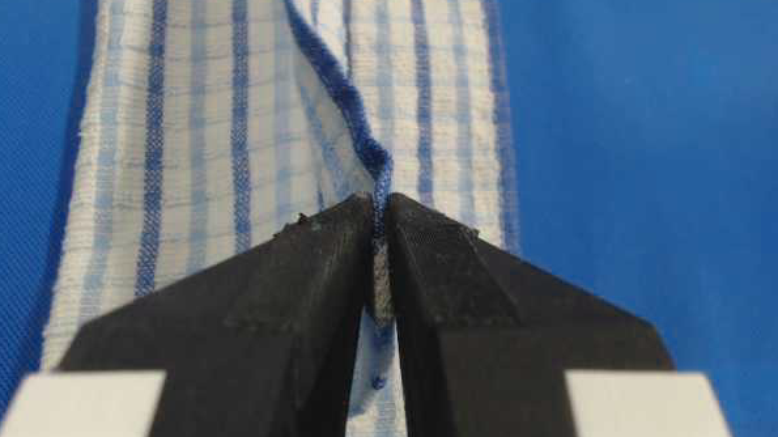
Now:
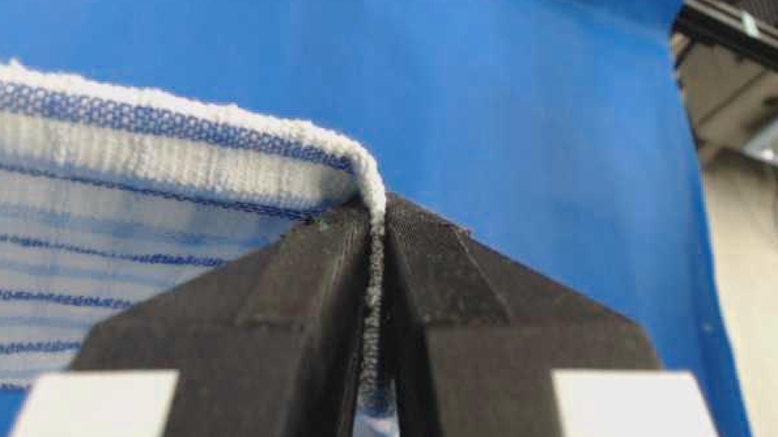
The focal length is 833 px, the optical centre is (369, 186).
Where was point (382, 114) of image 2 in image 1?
out of view
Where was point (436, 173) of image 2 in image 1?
out of view
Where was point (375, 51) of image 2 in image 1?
out of view
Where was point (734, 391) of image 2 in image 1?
out of view
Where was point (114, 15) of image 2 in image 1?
out of view
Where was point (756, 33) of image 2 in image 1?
out of view
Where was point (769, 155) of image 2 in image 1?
out of view
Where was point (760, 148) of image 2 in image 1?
out of view
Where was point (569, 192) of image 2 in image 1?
out of view
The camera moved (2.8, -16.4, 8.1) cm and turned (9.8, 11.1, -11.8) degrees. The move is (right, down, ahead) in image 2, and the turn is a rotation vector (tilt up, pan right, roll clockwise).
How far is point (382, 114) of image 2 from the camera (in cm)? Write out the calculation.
In image 1: out of view, so can't triangulate
Depth by eye ~ 40.1 cm
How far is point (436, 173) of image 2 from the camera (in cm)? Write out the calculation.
In image 1: out of view, so can't triangulate
Depth by eye ~ 39.5 cm
